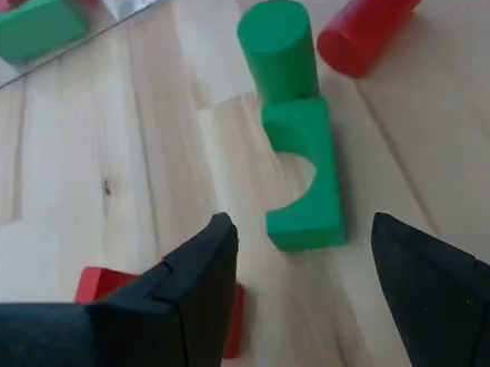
If every pixel's x is replaced by the image width minus x, which side of the green block at pixel (25, 32) does the red block at pixel (101, 279) land on, left or right? left
Setting something down next to the red block at pixel (101, 279) but not between the red block at pixel (101, 279) and the green block at pixel (25, 32), which side of the red block at pixel (101, 279) should it go, right or left? right
Were the photo printed and hung upside down on a wall, which of the red block at pixel (101, 279) or the green block at pixel (25, 32) would be seen nearer the ceiling? the red block
Suppose we store range-from-camera for the red block at pixel (101, 279) and the green block at pixel (25, 32). Which gets the minimum of the two ranges, the red block at pixel (101, 279) or the green block at pixel (25, 32)? the red block
